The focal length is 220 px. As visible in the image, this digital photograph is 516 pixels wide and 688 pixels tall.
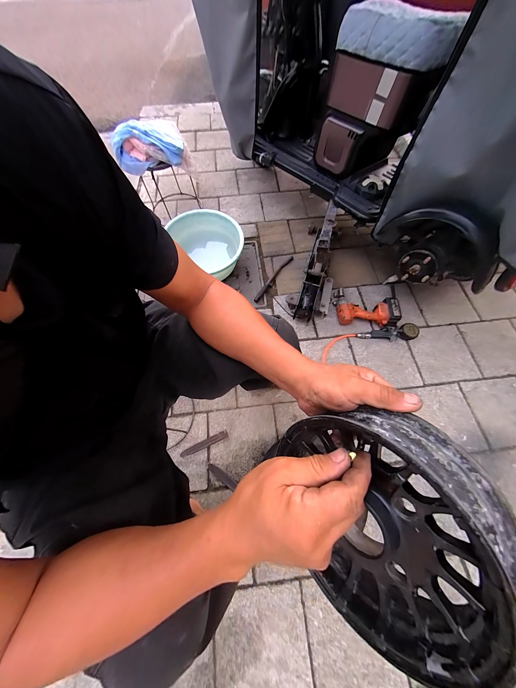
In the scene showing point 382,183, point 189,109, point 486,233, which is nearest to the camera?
point 486,233

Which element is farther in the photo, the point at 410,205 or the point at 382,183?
the point at 382,183

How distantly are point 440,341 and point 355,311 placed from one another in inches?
14.61

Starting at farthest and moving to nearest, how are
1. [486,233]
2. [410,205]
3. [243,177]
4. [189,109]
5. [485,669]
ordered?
[189,109]
[243,177]
[410,205]
[486,233]
[485,669]

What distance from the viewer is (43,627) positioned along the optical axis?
191 mm

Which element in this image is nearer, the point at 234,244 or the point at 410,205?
the point at 410,205

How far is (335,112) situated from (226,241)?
646 millimetres

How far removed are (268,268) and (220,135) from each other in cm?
105.7

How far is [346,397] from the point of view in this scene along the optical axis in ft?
0.79

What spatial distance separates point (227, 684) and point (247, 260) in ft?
4.70

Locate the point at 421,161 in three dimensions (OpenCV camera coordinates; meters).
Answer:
(0.480, -0.536, 0.648)

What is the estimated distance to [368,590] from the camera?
0.25m

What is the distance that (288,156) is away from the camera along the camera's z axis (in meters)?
1.07

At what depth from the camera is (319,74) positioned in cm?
88.3

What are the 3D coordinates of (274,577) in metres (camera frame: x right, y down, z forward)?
(0.047, 0.686, 0.648)

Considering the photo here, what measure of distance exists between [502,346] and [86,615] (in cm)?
138.5

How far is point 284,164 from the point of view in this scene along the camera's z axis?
1.07 metres

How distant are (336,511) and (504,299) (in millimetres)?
1377

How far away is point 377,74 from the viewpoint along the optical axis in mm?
704

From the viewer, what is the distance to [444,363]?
2.929 ft

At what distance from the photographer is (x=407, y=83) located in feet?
2.11

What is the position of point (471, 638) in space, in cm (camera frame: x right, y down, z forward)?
(16.4, 22.7, 17.0)

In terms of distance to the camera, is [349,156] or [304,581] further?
[349,156]
